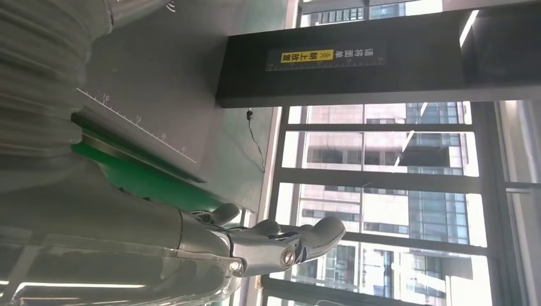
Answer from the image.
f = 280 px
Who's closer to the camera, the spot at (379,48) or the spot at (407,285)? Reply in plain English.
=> The spot at (379,48), by the look of it.
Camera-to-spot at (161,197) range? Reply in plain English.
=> Approximately 0.466 m.
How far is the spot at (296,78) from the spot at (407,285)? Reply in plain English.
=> Around 2.911 m, point to point.
